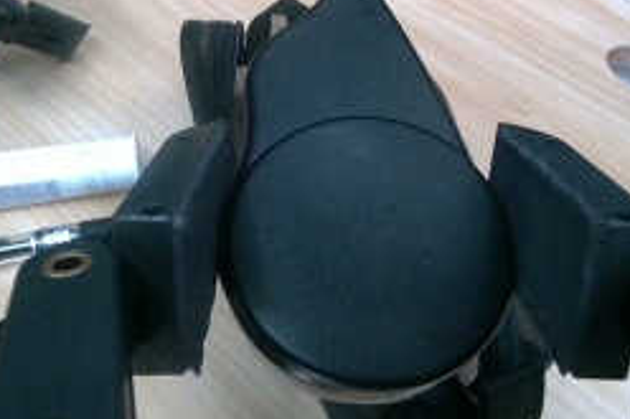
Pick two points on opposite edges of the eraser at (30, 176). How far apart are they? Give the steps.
Real size ≈ 2.4 cm
Edge pixels: (27, 151), (34, 204)
Apparent size = √((34 - 27)² + (204 - 151)²) = 53 px
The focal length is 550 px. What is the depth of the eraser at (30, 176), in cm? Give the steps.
Depth = focal length · real size / apparent size = 550 · 2.4 / 53 = 24.9 cm
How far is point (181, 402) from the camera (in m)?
0.21
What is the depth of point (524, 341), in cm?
16.1
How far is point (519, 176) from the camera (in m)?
0.09
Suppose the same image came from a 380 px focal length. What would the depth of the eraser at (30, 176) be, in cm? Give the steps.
Depth = focal length · real size / apparent size = 380 · 2.4 / 53 = 17.2 cm
